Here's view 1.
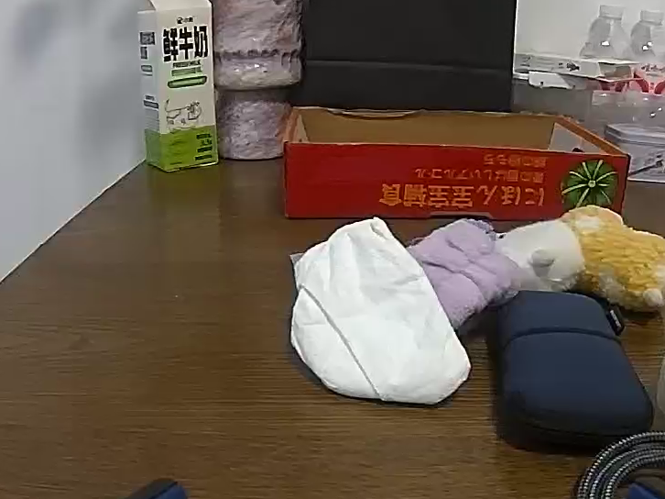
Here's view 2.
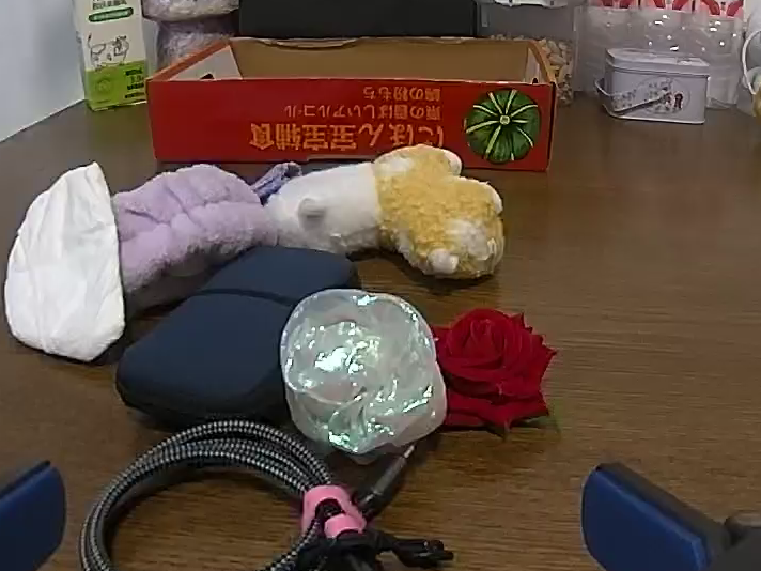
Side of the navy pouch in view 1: right.
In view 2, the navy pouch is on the left.
